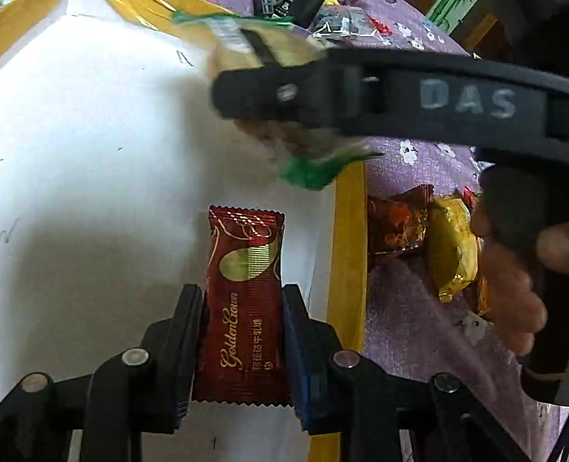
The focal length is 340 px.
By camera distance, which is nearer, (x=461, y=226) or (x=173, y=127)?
(x=173, y=127)

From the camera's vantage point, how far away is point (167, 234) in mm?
150

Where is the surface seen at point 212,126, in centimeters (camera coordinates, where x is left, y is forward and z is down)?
(4.2, 18.9, -6.2)

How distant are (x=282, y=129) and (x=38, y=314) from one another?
12.1cm

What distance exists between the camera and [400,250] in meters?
0.189

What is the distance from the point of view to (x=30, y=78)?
140mm

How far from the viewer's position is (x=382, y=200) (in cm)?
18.7

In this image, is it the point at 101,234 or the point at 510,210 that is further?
the point at 101,234

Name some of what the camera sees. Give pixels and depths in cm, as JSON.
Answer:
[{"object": "yellow-rimmed box", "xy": [345, 267], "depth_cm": 16.1}, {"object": "cracker packet", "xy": [285, 53], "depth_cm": 13.5}]

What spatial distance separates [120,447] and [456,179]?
32.4 cm

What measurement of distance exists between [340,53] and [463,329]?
227mm

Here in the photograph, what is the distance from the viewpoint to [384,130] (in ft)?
0.210

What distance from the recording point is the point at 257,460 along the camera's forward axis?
4.94 inches

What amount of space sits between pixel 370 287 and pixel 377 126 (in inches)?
5.73

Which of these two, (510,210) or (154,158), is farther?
(154,158)

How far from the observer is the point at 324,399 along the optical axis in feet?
0.236

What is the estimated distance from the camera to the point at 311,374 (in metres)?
0.077

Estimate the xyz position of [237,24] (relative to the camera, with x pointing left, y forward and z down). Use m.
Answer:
(0.019, 0.132, -0.094)
